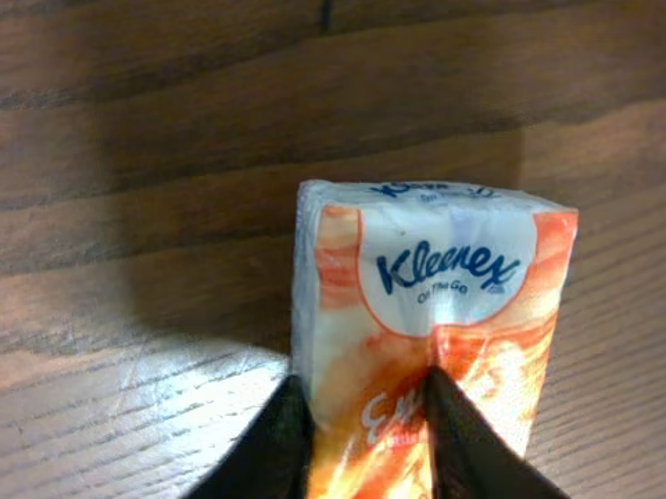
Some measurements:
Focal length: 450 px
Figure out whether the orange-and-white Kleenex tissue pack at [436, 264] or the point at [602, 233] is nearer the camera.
orange-and-white Kleenex tissue pack at [436, 264]
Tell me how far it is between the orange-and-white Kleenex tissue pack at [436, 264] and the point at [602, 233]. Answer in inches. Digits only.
2.5
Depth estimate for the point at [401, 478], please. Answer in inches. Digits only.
3.5
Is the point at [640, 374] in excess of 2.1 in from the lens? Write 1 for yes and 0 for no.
1
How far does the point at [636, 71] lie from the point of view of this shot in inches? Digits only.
4.1
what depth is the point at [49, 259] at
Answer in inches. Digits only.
3.9
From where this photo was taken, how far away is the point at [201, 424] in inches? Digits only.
4.5
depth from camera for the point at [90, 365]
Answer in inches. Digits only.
4.2
